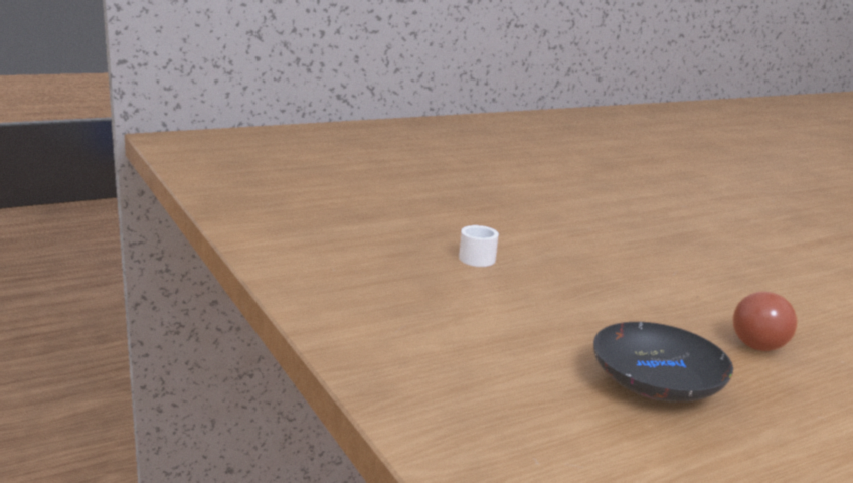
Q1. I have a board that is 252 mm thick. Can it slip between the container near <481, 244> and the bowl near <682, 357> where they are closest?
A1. No

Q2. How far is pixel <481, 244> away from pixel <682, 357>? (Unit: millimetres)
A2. 199

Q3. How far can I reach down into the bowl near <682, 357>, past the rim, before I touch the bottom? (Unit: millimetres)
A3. 17

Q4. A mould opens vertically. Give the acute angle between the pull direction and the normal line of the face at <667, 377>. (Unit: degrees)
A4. 0

